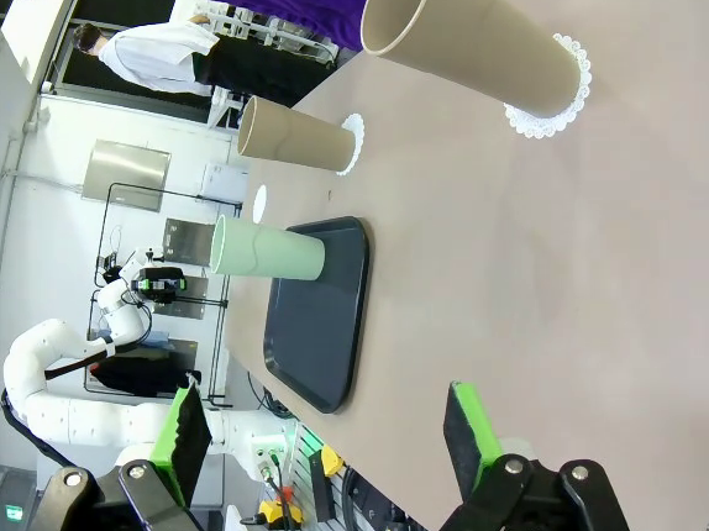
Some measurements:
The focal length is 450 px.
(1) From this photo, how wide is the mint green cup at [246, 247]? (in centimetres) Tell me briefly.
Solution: The mint green cup at [246, 247] is approximately 7.1cm in width.
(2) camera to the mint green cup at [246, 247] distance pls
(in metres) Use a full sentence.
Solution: In this image, the depth of the mint green cup at [246, 247] is roughly 0.609m.
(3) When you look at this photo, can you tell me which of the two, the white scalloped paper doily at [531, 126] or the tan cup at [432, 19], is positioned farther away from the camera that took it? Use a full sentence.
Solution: Given the white scalloped paper doily at [531, 126] and the tan cup at [432, 19], the farther one from the lens is the white scalloped paper doily.
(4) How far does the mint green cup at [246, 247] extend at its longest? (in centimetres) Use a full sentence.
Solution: The estimate for the length of the mint green cup at [246, 247] is 17.0cm.
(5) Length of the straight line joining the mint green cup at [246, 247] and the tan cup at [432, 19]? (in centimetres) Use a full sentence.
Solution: Measured in 3D, the distance from the mint green cup at [246, 247] to the tan cup at [432, 19] is 43.4cm.
